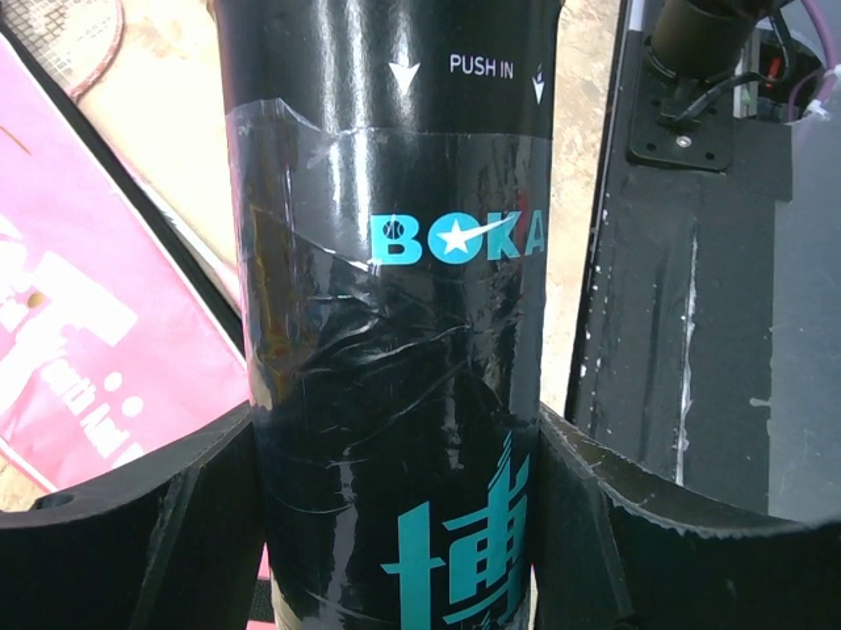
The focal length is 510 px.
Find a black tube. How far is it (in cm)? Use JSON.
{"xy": [393, 328], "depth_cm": 8.2}
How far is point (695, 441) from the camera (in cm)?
29.6
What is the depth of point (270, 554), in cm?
11.0
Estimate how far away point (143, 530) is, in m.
0.070
